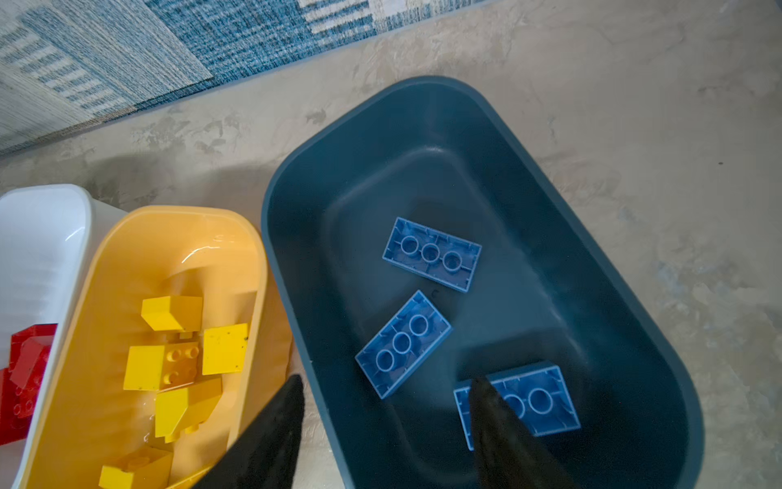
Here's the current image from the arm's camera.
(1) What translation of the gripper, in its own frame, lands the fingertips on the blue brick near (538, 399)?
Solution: Right 92 mm, down 66 mm and forward 44 mm
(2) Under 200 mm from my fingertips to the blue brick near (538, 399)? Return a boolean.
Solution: True
